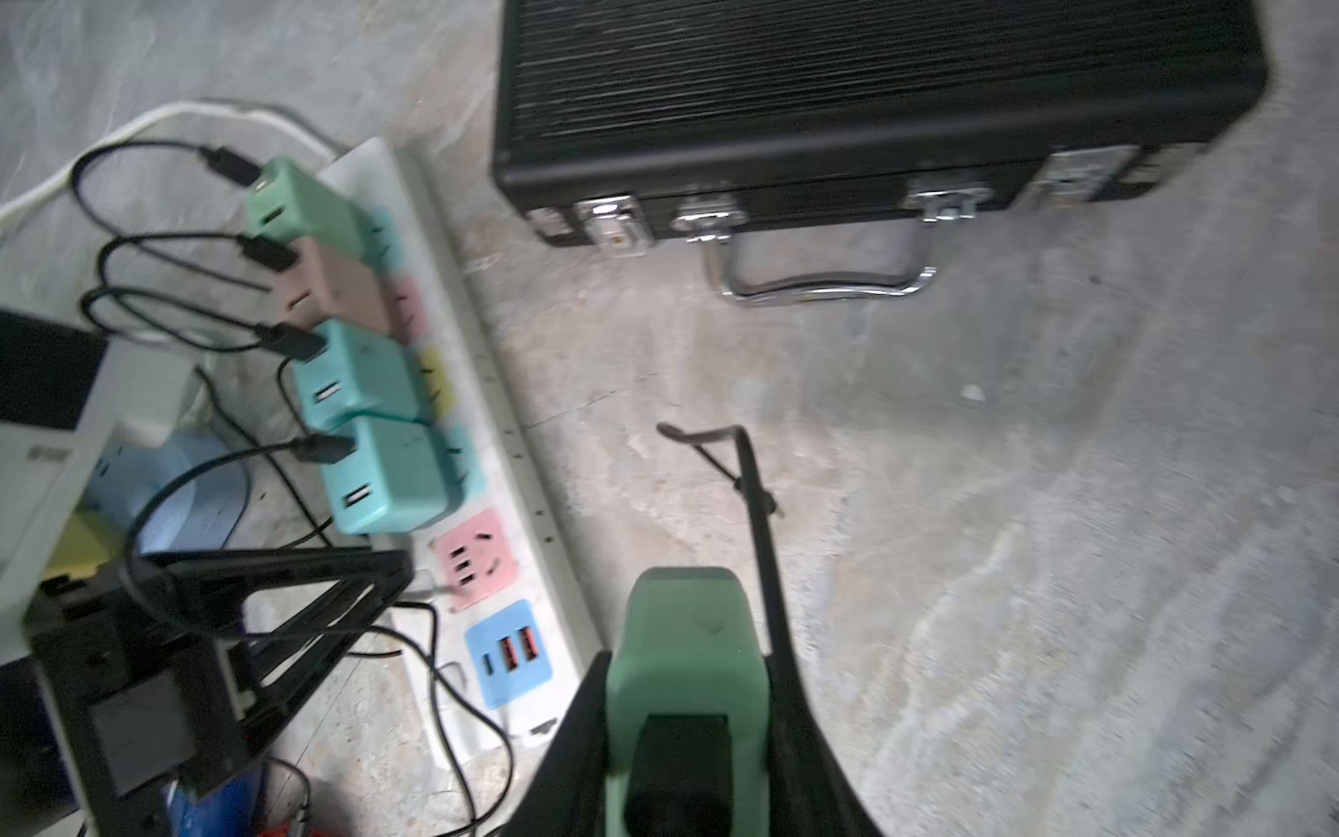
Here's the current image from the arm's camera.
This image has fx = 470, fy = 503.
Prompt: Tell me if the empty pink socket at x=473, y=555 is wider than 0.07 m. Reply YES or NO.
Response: NO

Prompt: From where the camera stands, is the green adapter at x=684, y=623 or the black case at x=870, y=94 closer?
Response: the green adapter

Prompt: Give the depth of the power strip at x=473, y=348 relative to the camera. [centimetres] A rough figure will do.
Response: 24 cm

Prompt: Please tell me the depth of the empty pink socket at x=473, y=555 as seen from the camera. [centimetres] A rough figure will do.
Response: 21 cm

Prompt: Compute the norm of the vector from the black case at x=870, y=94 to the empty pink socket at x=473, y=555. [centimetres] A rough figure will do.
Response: 25 cm

